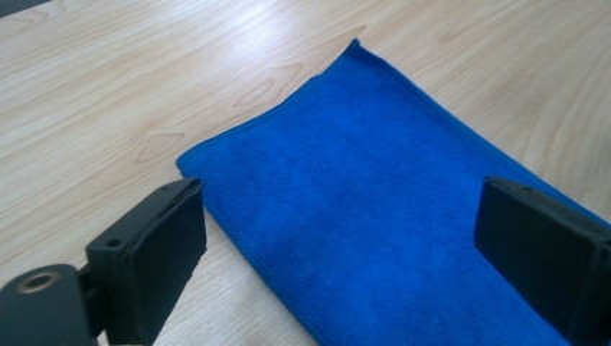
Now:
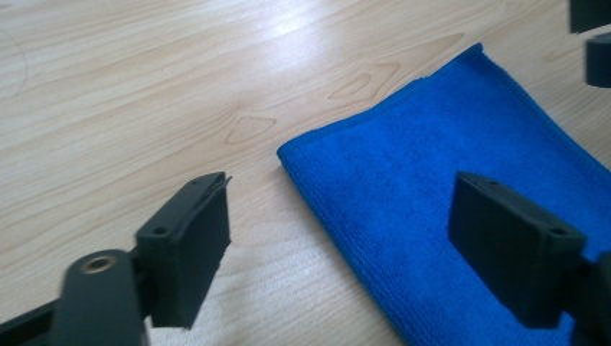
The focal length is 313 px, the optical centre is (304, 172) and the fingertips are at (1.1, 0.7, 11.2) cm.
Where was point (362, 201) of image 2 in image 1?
[253, 197]
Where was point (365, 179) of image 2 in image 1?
[258, 177]
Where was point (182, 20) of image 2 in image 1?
[94, 51]
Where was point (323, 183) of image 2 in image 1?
[214, 187]
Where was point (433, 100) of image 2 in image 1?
[327, 94]
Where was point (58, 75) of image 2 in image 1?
out of view
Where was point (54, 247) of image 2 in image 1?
out of view
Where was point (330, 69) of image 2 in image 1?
[236, 79]
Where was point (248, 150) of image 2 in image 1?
[158, 165]
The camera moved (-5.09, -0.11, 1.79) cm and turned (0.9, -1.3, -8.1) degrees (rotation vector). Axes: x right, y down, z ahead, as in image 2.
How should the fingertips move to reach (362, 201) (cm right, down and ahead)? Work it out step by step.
Same point in image 1: (253, 197)
Lens distortion: small
Without the rotation = (253, 197) rotated by (-0.9, 1.3, 8.1) degrees = (257, 195)
Shift in x = 257 - 362 = -105 px
Pixels from centre = 257 - 304 = -47 px
Depth = (focal length * move right - pixels from centre * move ahead) / shift = (313 * (-5.09) - (-47) * 1.79) / (-105) = (-1593.17 - (-84.13)) / (-105) = -1509.04 / (-105) = 14.4 cm
Right of the camera = (x - centre x) * depth / focal length = (362 - 304) * 14.4 / 313 = 2.7 cm
Down from the camera = (y - centre y) * depth / focal length = (201 - 172) * 14.4 / 313 = 1.3 cm
Offset = (right, down, depth) - fingertips = (2.7, 1.3, 14.4) - (1.1, 0.7, 11.2) = (1.6, 0.6, 3.2) cm
Between the fingers? no
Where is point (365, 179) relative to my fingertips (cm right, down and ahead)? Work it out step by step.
Same point in image 1: (258, 177)
Lens distortion: small
Without the rotation = (258, 177) rotated by (-0.9, 1.3, 8.1) degrees = (265, 176)
Shift in x = 265 - 365 = -100 px
Pixels from centre = 265 - 304 = -39 px
Depth = (focal length * move right - pixels from centre * move ahead) / shift = (313 * (-5.09) - (-39) * 1.79) / (-100) = (-1593.17 - (-69.81)) / (-100) = -1523.36 / (-100) = 15.2 cm
Right of the camera = (x - centre x) * depth / focal length = (365 - 304) * 15.2 / 313 = 3.0 cm
Down from the camera = (y - centre y) * depth / focal length = (179 - 172) * 15.2 / 313 = 0.3 cm
Offset = (right, down, depth) - fingertips = (3.0, 0.3, 15.2) - (1.1, 0.7, 11.2) = (1.9, -0.4, 4.0) cm
Between the fingers? no
